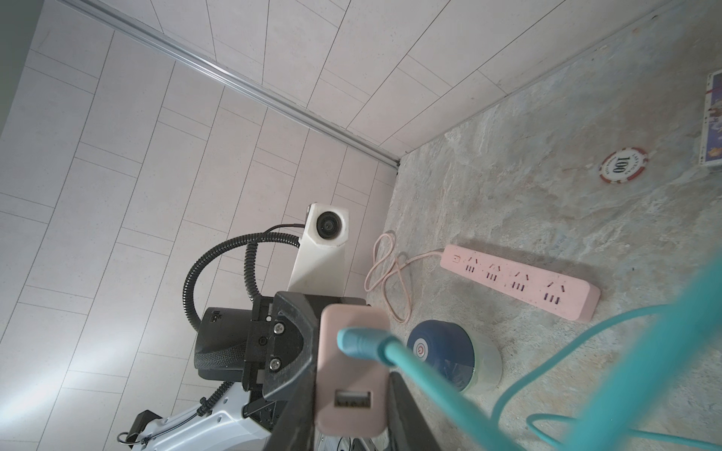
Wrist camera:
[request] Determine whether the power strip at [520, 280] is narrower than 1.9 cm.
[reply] No.
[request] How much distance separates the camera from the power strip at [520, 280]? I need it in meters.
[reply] 0.340 m.
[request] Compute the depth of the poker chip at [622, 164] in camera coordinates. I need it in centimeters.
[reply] 29.5 cm.
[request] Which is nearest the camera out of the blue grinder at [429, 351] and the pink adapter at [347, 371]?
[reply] The pink adapter.
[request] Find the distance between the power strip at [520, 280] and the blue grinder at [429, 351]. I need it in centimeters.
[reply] 15.2 cm.
